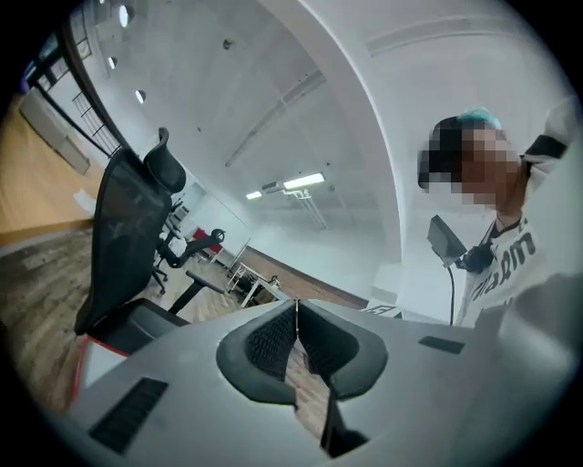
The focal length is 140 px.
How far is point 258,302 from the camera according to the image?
138.35 inches

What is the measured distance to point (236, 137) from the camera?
3.52 meters

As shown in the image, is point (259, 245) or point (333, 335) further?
point (259, 245)

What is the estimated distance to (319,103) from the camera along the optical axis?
5.927ft

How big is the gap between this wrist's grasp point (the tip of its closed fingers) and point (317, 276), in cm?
305.7

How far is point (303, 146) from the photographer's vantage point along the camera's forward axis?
2704 mm

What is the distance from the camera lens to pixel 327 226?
12.022ft

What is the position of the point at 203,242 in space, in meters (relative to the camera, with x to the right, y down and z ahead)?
(-1.149, 0.147, 1.551)

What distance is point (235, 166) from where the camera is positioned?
4.92 meters

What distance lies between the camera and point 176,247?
4.241 ft

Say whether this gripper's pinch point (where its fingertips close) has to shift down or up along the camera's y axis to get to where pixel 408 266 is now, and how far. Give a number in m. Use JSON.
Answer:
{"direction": "down", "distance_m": 0.564}

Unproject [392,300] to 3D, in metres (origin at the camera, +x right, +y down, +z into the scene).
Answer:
(1.486, 1.075, 1.730)

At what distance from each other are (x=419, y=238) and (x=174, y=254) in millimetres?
3745

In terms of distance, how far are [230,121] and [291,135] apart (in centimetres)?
209.7

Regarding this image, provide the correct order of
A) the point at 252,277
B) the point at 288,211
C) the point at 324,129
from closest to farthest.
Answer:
the point at 324,129 < the point at 252,277 < the point at 288,211

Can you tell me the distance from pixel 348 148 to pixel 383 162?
4.994 ft

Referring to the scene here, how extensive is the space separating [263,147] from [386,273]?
13.096ft

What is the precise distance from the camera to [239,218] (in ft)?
18.66

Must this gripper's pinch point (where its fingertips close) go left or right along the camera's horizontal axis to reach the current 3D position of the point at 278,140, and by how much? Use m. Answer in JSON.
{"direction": "left", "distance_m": 0.405}

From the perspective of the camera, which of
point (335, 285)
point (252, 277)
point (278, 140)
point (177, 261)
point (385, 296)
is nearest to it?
point (177, 261)

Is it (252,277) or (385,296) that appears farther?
(252,277)

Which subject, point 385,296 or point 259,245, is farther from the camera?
point 259,245

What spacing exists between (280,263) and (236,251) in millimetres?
2627

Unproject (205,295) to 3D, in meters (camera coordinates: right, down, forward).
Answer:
(-1.586, 1.145, 2.067)

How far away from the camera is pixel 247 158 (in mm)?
4114

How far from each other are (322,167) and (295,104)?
1385 millimetres

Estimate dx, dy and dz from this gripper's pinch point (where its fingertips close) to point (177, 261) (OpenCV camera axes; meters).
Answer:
(-1.350, 0.299, 1.166)
